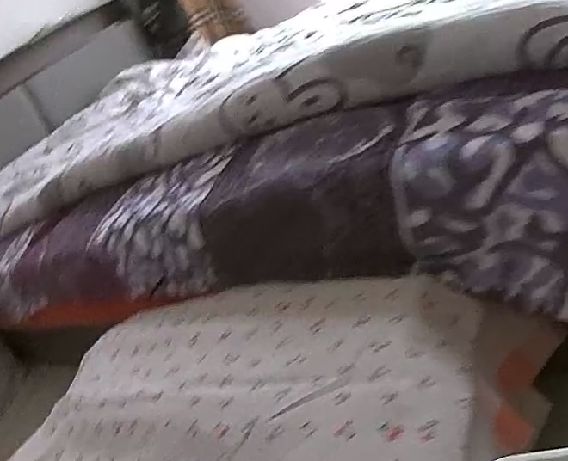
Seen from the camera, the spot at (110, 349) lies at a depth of 66.9 centimetres.
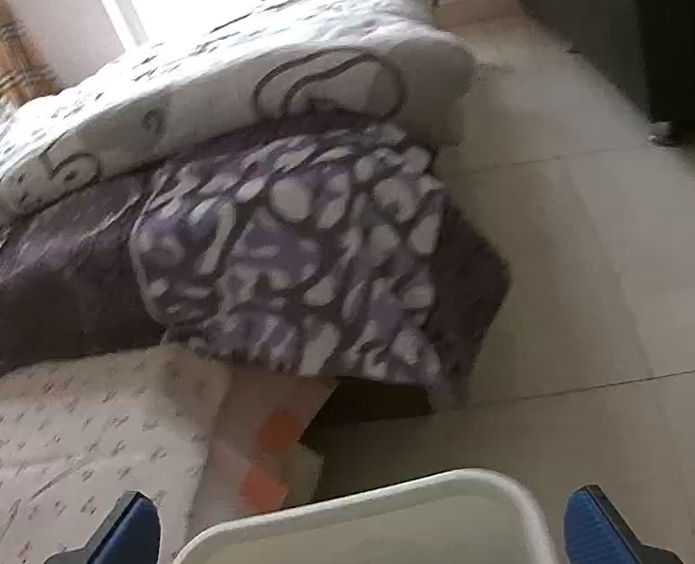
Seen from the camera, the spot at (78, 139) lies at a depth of 61.6 centimetres.
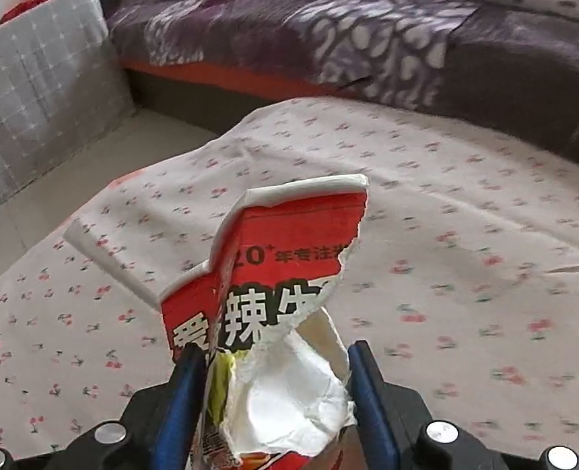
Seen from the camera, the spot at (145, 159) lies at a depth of 110.2 centimetres.
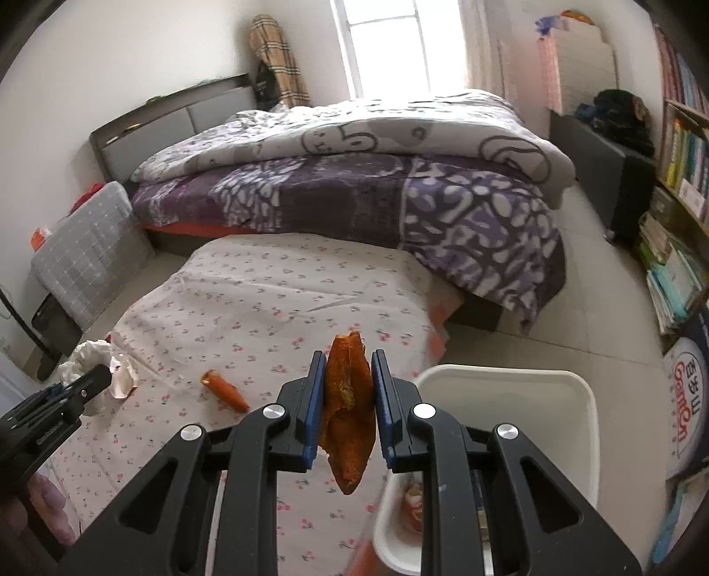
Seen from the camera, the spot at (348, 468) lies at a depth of 8.8 centimetres.
